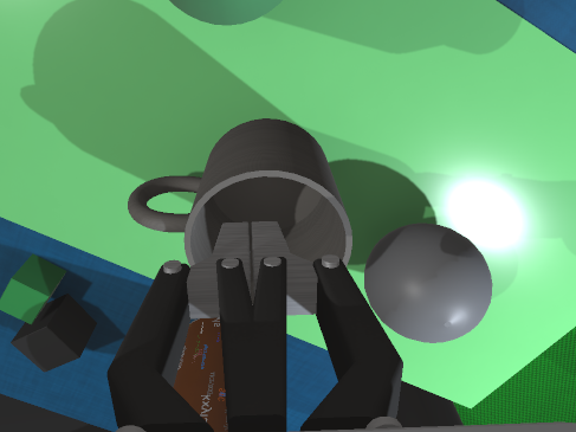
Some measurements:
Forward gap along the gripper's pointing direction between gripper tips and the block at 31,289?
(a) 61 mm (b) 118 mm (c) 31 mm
b
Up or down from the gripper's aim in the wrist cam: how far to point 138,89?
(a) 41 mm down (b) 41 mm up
b
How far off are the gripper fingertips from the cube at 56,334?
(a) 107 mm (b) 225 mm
b
